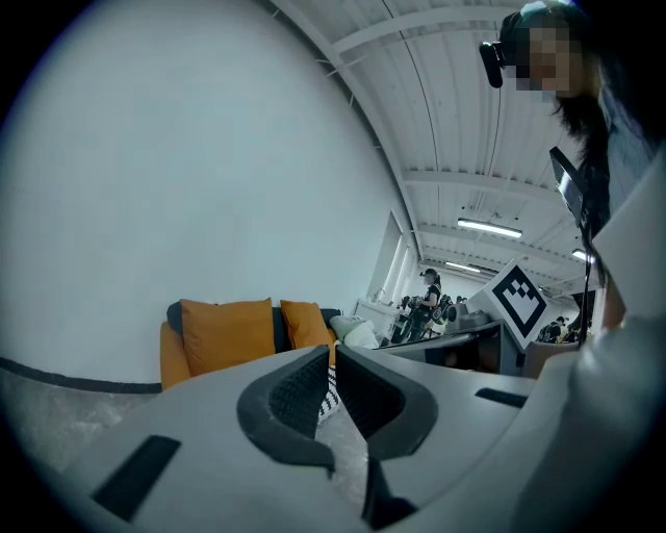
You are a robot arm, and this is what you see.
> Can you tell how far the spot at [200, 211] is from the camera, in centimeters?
That's 61.0 centimeters.
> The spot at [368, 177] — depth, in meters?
The spot at [368, 177] sits about 1.684 meters away.
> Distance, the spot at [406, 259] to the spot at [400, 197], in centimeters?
Around 178.4 centimeters.
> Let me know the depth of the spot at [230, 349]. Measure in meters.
The depth is 0.599 meters.
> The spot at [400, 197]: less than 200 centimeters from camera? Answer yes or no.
no
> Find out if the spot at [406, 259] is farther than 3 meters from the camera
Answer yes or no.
yes
